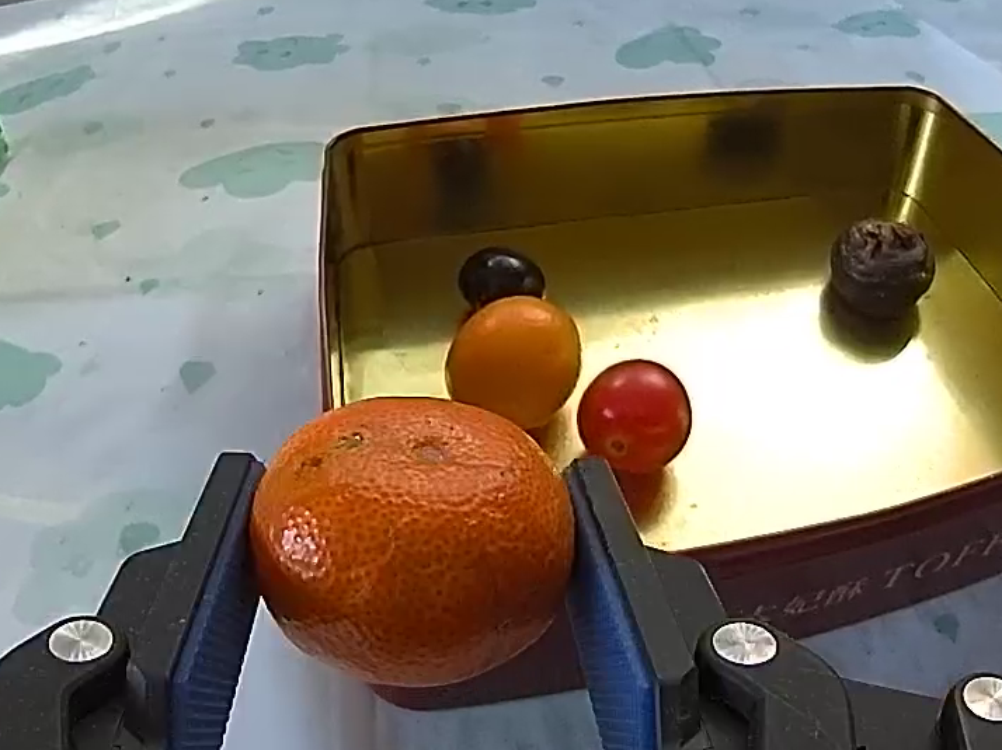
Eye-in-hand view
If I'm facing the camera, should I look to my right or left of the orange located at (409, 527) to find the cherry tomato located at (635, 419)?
Left.

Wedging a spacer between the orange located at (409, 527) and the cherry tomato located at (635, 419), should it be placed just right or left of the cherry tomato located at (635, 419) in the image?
Left.

